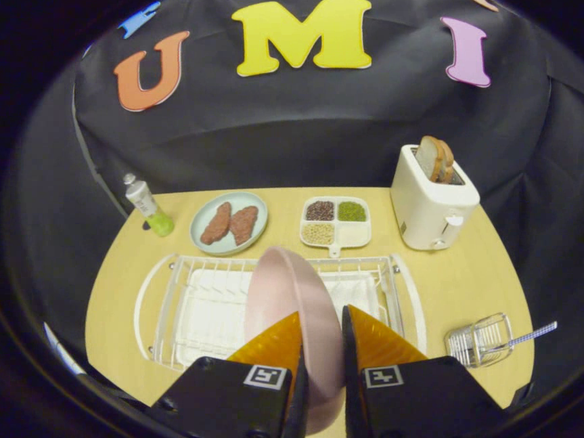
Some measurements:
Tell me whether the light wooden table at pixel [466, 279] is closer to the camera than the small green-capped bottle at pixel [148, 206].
Yes.
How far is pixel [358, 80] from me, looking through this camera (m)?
Approximately 0.436 metres.
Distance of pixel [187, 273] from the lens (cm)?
Approximately 42.7 centimetres.
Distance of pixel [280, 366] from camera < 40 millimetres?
No.
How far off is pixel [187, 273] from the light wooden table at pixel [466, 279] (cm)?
Approximately 60.0 centimetres.
